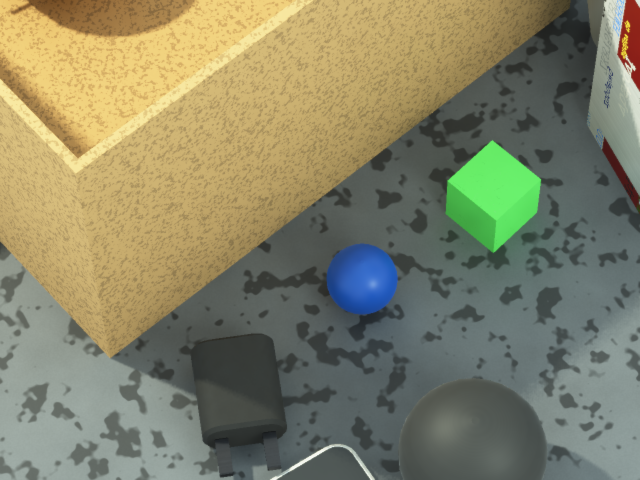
(1) the camera and the ball seen at (x=362, y=279) more than 0.6 meters apart? True or false?
Solution: true
(2) How much distance separates the camera from point (x=337, y=475)? I need it in m. Digits only.
Solution: 1.18
(3) If you measured straight from the plug seen at (x=239, y=396) to the block seen at (x=492, y=196) with a ruler, what would you get? I need it in m. Digits only.
Solution: 0.16
(4) Along the viewing direction, how far away is the block seen at (x=492, y=196)? I need it in m. Digits only.
Solution: 1.22
(5) Quick one: depth of the plug seen at (x=239, y=396)? I need it in m. Digits only.
Solution: 1.18
(6) Let me know the depth of point (x=615, y=172). I need it in m. Digits only.
Solution: 1.26
(7) Determine the distance from point (x=615, y=172) to the ball seen at (x=362, y=279). I need it in m. Digits only.
Solution: 0.15
